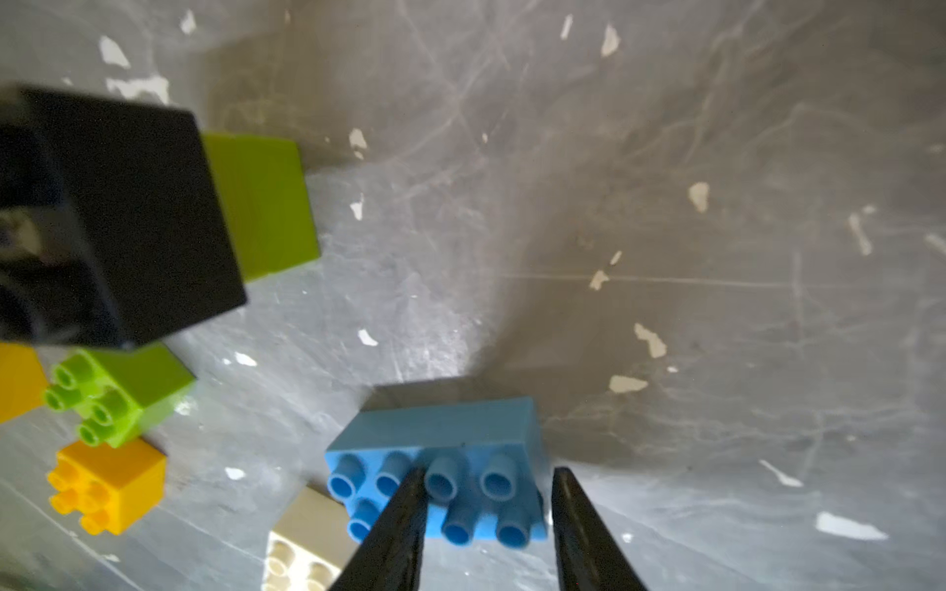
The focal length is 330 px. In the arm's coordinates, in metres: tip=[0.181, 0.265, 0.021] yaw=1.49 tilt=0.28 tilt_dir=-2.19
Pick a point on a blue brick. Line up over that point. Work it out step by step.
Blue brick: pixel (440, 450)
Where the gripper would land: (485, 486)
Gap right in the image ~ -0.011 m
Gap up in the image ~ 0.013 m
Image right, in the arm's axes = (cos(yaw), sin(yaw)) = (cos(1.49), sin(1.49)) = (0.081, 0.997)
Image up, in the arm's axes = (-sin(yaw), cos(yaw)) = (-0.997, 0.081)
Move = gap right * image right + gap up * image up = -0.011 * (0.081, 0.997) + 0.013 * (-0.997, 0.081) = (-0.014, -0.010) m
Target = tip + move = (0.181, 0.265) + (-0.014, -0.010) = (0.167, 0.255) m
Length of the move = sqrt((-0.014)**2 + (-0.010)**2) = 0.017 m
Already lined up (within 0.02 m)? 0.017 < 0.02, so yes
